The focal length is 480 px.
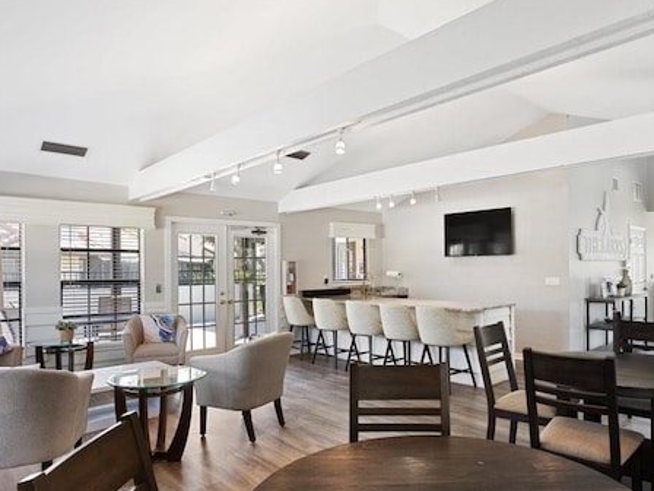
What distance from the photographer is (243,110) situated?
5.20m

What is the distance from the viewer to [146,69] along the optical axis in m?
4.09

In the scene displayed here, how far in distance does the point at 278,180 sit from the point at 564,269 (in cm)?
424

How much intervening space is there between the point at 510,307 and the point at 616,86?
2490 mm

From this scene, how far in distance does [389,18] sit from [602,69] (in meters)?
1.82

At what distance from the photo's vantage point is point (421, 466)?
4.76ft

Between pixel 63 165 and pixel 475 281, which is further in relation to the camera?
pixel 475 281

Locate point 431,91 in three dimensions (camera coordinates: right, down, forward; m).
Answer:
(0.58, -0.85, 2.66)

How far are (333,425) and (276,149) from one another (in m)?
2.34

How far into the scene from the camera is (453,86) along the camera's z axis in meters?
2.57

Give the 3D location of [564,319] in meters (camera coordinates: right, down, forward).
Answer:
(3.26, 1.01, 6.30)

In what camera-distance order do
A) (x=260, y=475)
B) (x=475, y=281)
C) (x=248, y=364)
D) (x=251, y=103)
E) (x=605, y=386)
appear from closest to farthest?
1. (x=605, y=386)
2. (x=260, y=475)
3. (x=248, y=364)
4. (x=251, y=103)
5. (x=475, y=281)

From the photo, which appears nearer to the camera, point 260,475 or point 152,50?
point 260,475

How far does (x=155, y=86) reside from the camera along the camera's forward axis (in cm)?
454

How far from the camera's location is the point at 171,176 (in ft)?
17.7

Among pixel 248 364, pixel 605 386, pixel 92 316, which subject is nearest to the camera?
pixel 605 386

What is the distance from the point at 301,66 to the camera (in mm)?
4672

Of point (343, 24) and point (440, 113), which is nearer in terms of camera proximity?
point (343, 24)

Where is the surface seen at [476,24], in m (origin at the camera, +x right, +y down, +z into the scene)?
(0.76, -1.11, 2.43)

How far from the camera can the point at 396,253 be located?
8.92m

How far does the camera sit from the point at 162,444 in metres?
3.60

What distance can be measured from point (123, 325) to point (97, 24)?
4054mm

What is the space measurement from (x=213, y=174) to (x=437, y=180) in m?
2.48
